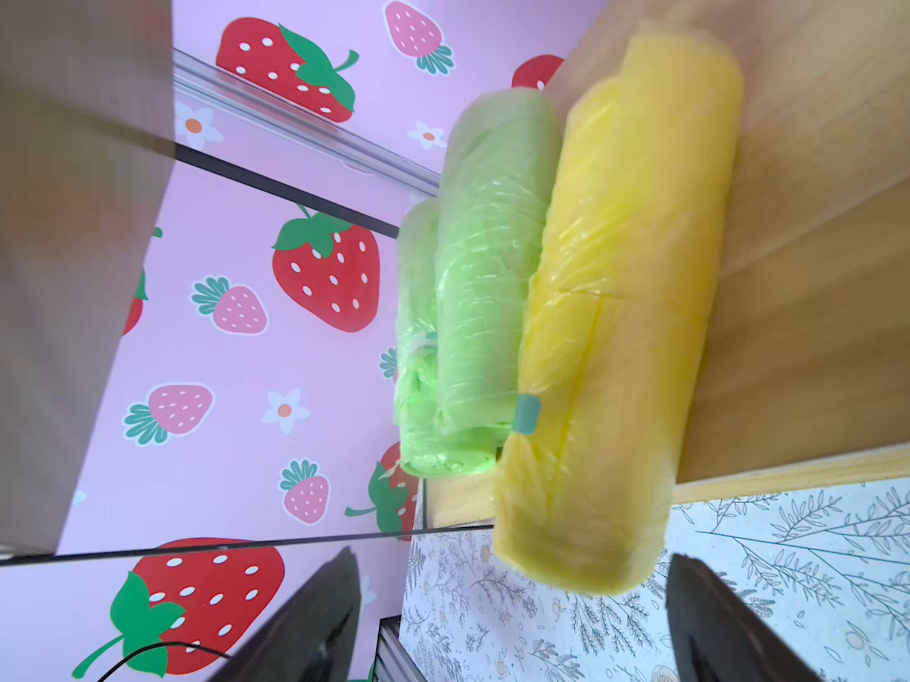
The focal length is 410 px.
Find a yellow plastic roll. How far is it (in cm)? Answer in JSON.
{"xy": [626, 276], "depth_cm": 10.7}
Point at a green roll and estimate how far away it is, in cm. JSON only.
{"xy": [505, 134], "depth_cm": 16.3}
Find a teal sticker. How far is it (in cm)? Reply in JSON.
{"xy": [529, 401], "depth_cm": 11.0}
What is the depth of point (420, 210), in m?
0.229
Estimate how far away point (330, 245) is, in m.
0.668
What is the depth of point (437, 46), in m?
0.490
